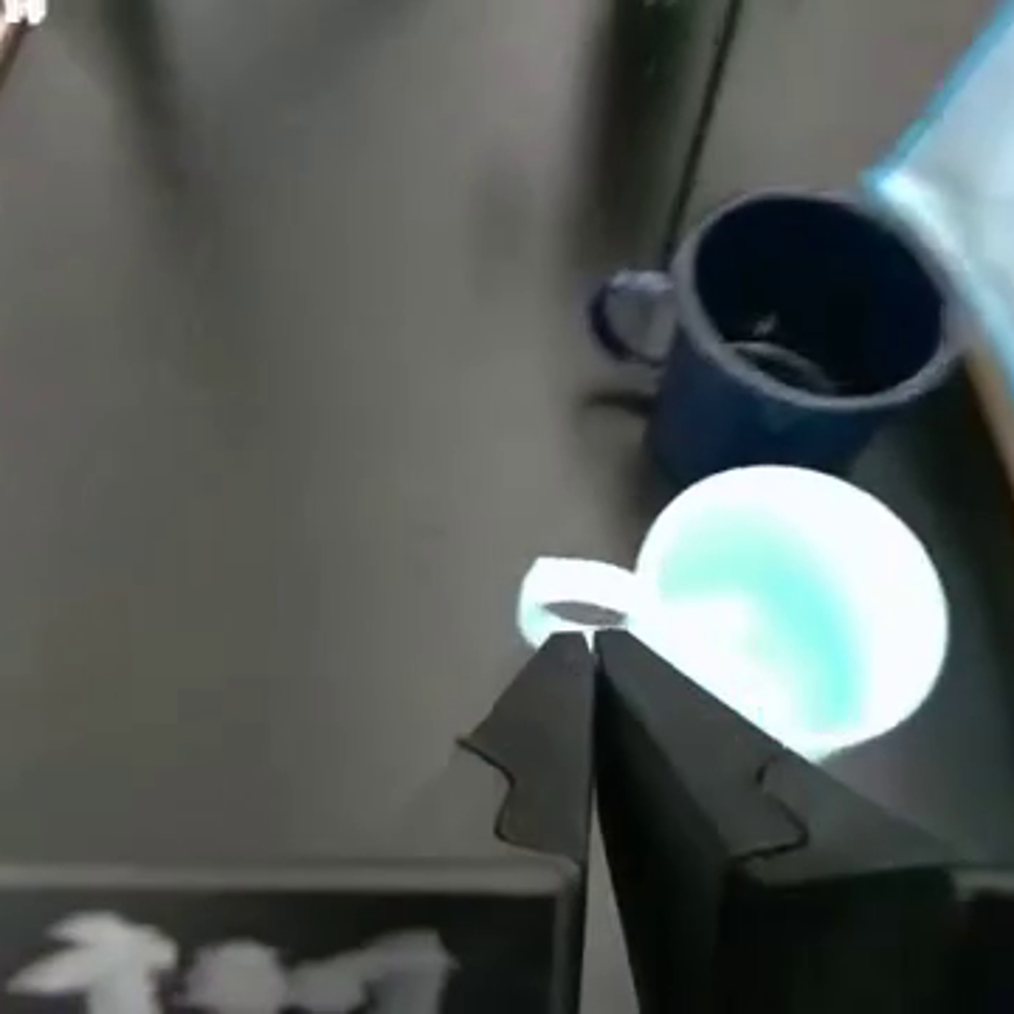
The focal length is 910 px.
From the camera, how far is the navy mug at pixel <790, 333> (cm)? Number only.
39.2

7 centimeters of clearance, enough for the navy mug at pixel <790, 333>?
no

